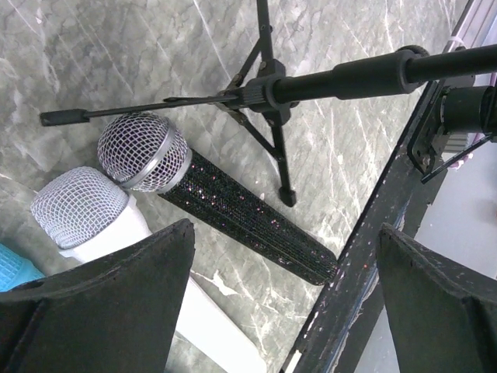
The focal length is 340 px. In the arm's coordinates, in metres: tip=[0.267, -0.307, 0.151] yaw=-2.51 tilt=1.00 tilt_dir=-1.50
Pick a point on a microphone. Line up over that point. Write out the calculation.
Microphone: at (147, 158)
Spot straight below the gripper: (193, 202)
Error right in the picture ≈ -0.032 m
Error up in the picture ≈ 0.029 m
Picture right, in the arm's axes = (cos(yaw), sin(yaw)) = (cos(-2.51), sin(-2.51)) = (-0.807, -0.590)
Picture up, in the arm's axes = (-sin(yaw), cos(yaw)) = (0.590, -0.807)
Move = error right × picture right + error up × picture up = -0.032 × (-0.807, -0.590) + 0.029 × (0.590, -0.807) = (0.043, -0.005) m
New position = tip + move = (0.267, -0.307) + (0.043, -0.005) = (0.310, -0.312) m
Length of the move = √(0.043² + (-0.005)²) = 0.043 m
Lined up already (within 0.02 m)? 0.043 ≥ 0.02, so no
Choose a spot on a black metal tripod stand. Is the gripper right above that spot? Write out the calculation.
Black metal tripod stand: at (390, 74)
Spot straight below the gripper: (193, 202)
Error right in the picture ≈ 0.044 m
Error up in the picture ≈ 0.071 m
Picture right, in the arm's axes = (cos(yaw), sin(yaw)) = (cos(-2.51), sin(-2.51)) = (-0.807, -0.590)
Picture up, in the arm's axes = (-sin(yaw), cos(yaw)) = (0.590, -0.807)
Move = error right × picture right + error up × picture up = 0.044 × (-0.807, -0.590) + 0.071 × (0.590, -0.807) = (0.006, -0.083) m
New position = tip + move = (0.267, -0.307) + (0.006, -0.083) = (0.273, -0.390) m
Length of the move = √(0.006² + (-0.083)²) = 0.083 m
Lined up (within 0.02 m)? 0.083 ≥ 0.02, so no
